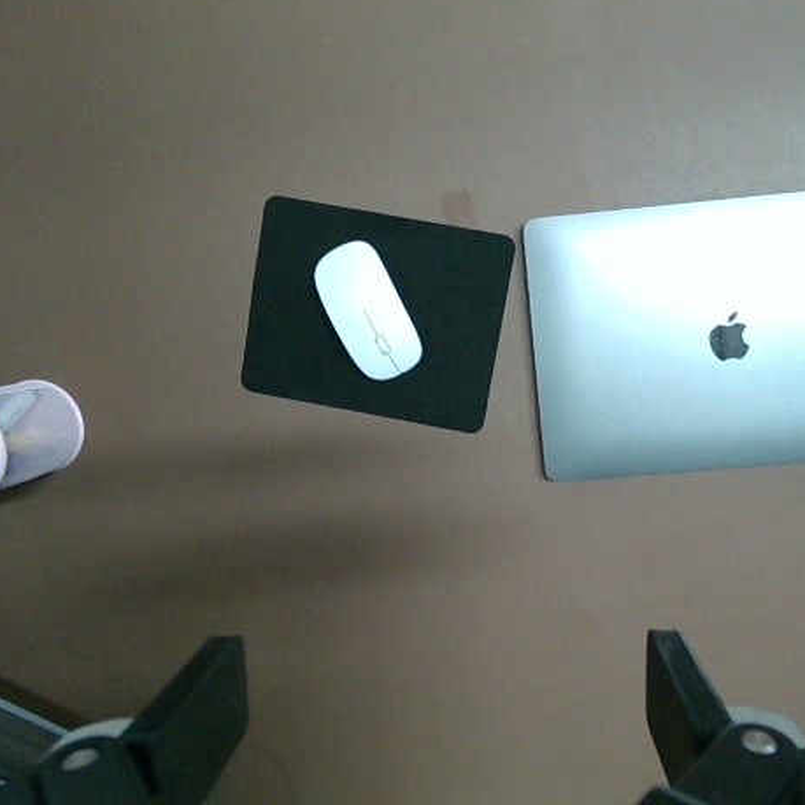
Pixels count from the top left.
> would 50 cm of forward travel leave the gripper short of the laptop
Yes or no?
No.
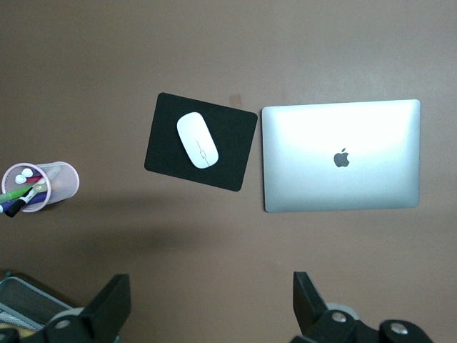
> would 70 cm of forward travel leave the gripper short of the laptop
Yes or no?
No.
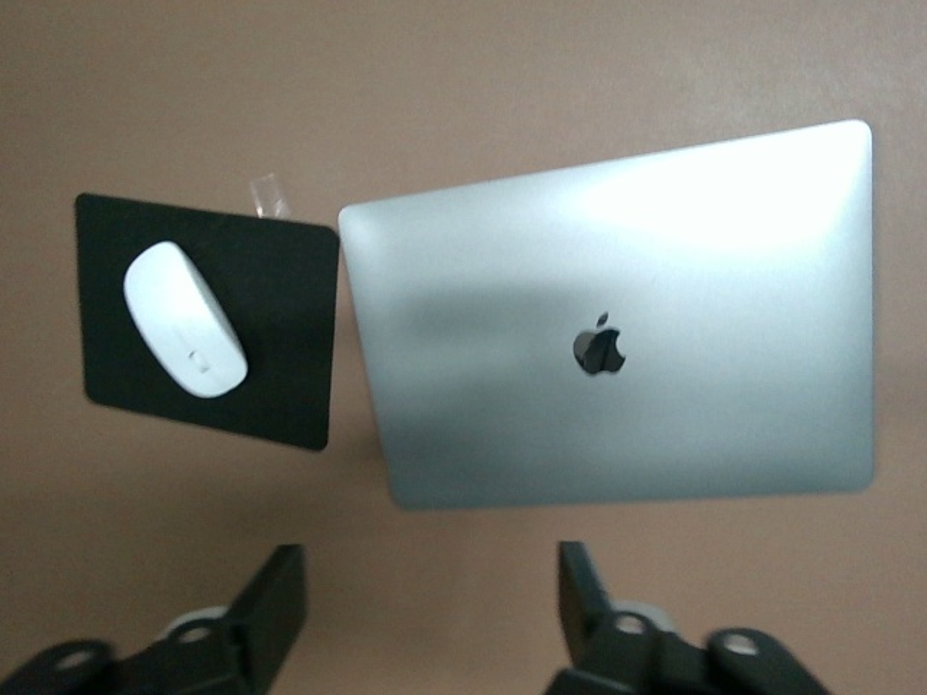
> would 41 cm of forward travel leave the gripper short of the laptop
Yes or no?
No.
